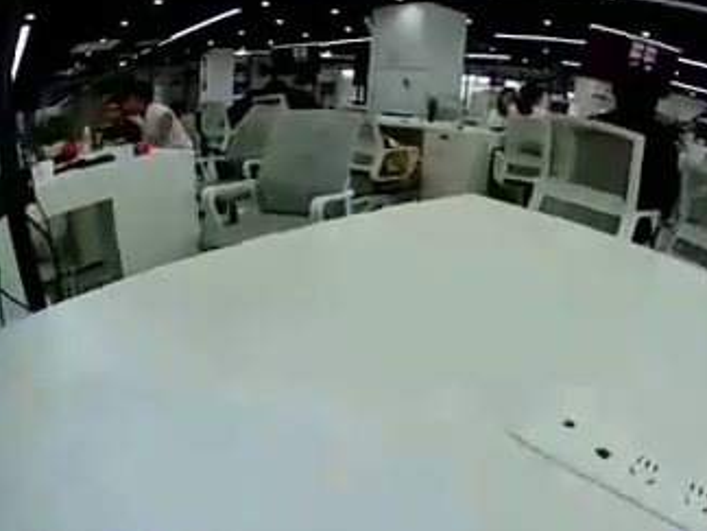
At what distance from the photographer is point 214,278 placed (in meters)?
0.505

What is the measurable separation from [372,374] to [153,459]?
16.5 centimetres

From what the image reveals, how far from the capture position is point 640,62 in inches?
83.83

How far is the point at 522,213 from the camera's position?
842mm

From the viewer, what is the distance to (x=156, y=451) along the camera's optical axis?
24.7 cm

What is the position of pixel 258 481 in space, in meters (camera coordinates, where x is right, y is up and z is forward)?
(-0.055, -0.115, 0.228)

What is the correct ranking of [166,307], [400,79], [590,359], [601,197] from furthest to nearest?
[400,79]
[601,197]
[166,307]
[590,359]

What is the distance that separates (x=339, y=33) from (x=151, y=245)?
15.554 ft

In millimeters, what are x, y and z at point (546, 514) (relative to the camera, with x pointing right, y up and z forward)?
(100, -128, 199)

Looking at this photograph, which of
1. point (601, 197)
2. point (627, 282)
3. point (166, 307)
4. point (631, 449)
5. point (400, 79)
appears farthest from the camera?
point (400, 79)

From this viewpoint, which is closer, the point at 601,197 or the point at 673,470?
the point at 673,470

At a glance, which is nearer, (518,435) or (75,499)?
(75,499)

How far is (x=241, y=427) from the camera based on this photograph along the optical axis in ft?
0.889

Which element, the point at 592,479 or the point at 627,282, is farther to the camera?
the point at 627,282

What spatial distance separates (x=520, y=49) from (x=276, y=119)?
4.766 m

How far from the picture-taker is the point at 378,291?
18.43 inches

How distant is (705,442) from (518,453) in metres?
0.154

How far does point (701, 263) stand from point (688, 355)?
6.087 feet

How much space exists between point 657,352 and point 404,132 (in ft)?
11.446

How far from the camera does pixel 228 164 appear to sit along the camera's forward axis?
2.896 m

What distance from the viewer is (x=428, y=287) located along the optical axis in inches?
18.90

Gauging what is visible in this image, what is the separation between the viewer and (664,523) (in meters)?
0.180

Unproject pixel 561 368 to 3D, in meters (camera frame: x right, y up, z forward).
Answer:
(0.166, -0.078, 0.334)
